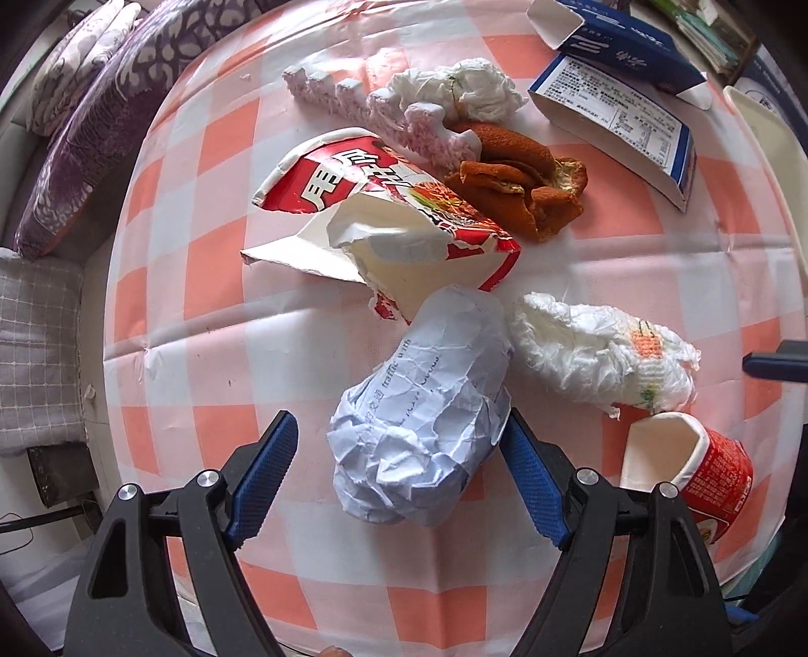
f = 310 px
The crumpled tissue at [601, 359] is at a depth of 0.09 meters.
A grasp on the crumpled white paper ball at [430, 405] requires a jaw opening of about 0.04 meters.
Seen from the camera, the pink-and-white checked tablecloth at [202, 314] lies at a depth of 0.16 meters.
The segment joining the white foam strip at [354, 101] and the crumpled white paper ball at [430, 405] has a length of 0.15 meters.
Relative to the camera, the torn red noodle-cup wrapper at [384, 202] sits at a depth of 0.08 meters.
